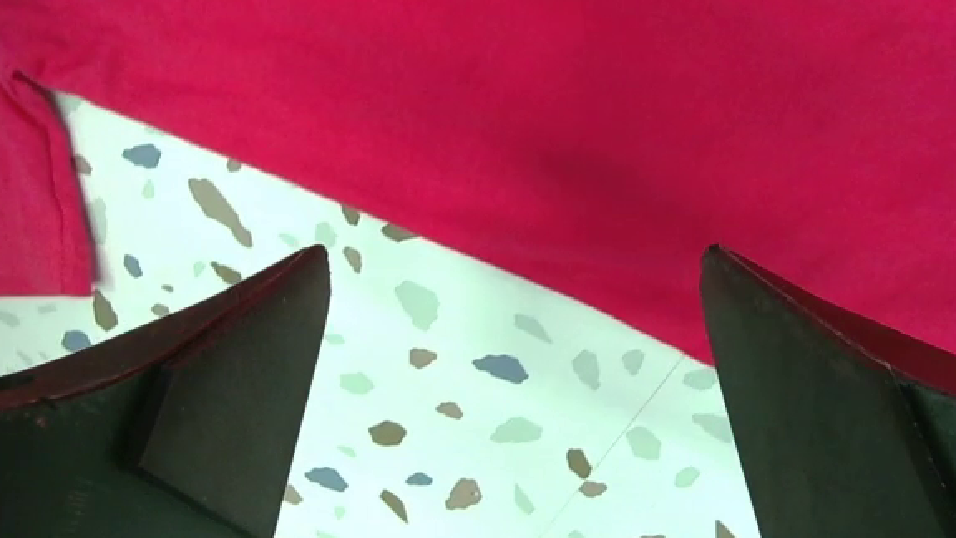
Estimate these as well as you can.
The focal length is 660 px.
Q: Would you say the red cloth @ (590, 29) is left or right of the gripper?
A: right
Q: What's the remaining forward stroke to the red cloth? Report lengths in meters. Leave out the unit.
A: 0.067
